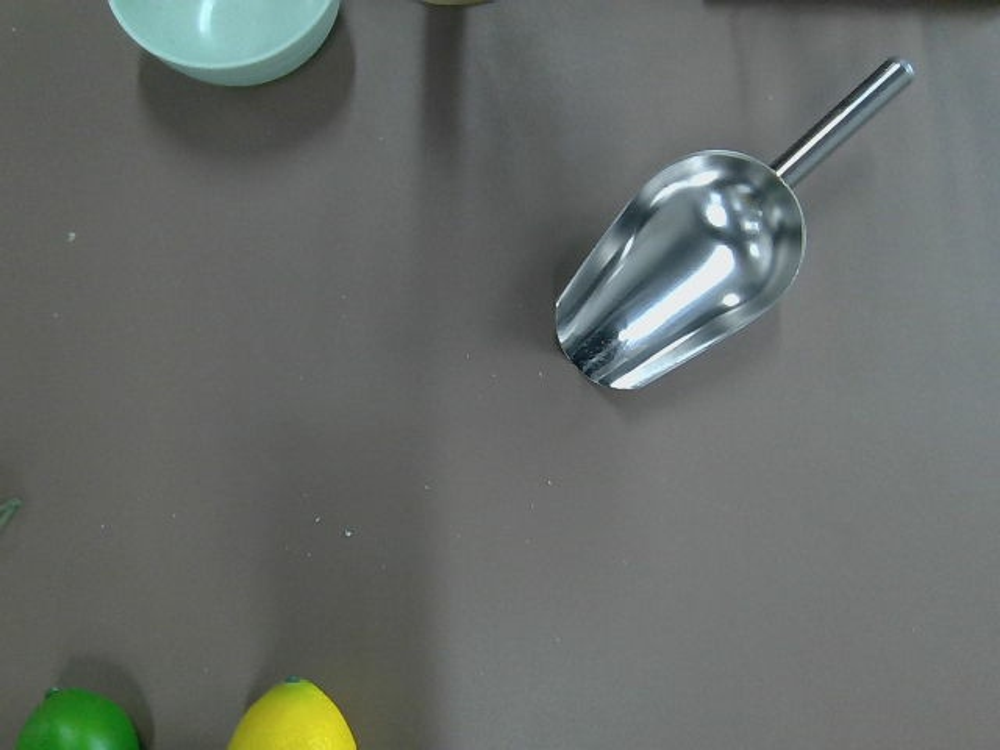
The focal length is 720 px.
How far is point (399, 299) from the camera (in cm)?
43.0
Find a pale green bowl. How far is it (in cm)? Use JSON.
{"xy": [227, 42], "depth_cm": 45.0}
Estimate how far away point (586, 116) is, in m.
0.44
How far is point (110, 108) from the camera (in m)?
0.45
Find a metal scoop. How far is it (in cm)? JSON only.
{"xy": [696, 258], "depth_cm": 40.6}
